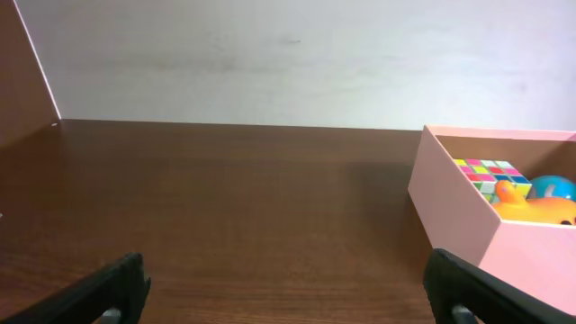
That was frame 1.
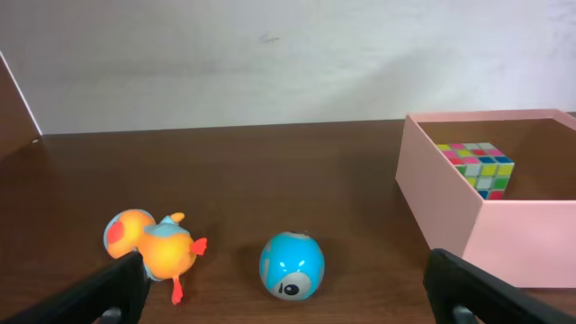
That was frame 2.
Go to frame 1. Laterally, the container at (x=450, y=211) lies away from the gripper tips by 16.3 centimetres right.
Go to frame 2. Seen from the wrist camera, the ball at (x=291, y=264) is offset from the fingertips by 0.3 centimetres right.
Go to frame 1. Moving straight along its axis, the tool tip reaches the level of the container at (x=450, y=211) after 17.1 centimetres.
